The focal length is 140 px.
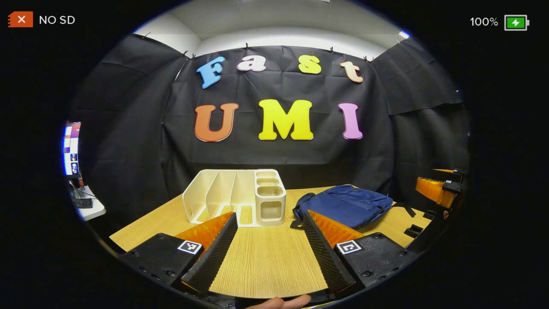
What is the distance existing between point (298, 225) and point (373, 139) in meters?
0.728

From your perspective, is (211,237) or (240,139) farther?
(240,139)

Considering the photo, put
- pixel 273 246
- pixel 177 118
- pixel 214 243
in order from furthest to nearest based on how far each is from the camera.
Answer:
1. pixel 177 118
2. pixel 273 246
3. pixel 214 243

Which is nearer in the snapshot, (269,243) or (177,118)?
(269,243)

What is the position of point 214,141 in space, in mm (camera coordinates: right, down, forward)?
(-350, -101, 755)

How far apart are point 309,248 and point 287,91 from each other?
0.875 meters

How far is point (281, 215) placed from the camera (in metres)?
0.374

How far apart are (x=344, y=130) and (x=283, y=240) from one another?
0.727 m

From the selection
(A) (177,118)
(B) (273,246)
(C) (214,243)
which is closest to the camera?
(C) (214,243)

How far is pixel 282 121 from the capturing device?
0.769 meters

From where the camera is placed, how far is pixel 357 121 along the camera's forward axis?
0.718 metres

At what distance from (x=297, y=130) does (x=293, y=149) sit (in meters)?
0.132

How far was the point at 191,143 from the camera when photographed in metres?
0.733

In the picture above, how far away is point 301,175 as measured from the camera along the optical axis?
0.760m

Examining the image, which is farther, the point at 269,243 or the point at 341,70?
the point at 341,70

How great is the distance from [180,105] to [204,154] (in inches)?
16.91

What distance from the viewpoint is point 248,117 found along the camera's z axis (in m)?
0.763

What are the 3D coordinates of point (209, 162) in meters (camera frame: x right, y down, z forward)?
(-0.381, 0.043, 0.754)

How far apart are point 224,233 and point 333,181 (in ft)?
2.498

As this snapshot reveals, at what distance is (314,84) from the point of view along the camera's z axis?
77.1cm

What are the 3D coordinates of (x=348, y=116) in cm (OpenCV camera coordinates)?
(46.3, -28.1, 72.9)

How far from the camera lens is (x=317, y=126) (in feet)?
2.545

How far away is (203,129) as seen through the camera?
74.2 centimetres
